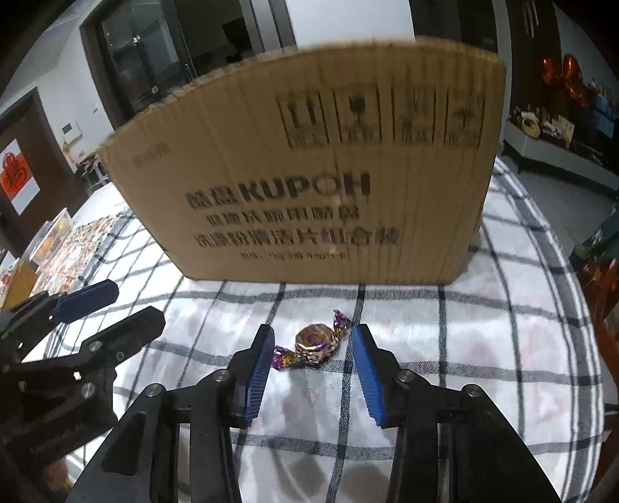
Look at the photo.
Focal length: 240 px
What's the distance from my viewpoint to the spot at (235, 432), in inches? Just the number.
4.7
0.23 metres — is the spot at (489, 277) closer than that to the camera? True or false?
true
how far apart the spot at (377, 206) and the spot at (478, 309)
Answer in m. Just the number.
0.110
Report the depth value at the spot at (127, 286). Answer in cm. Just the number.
23.1
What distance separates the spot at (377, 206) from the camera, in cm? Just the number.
11.1
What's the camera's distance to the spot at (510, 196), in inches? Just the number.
8.0
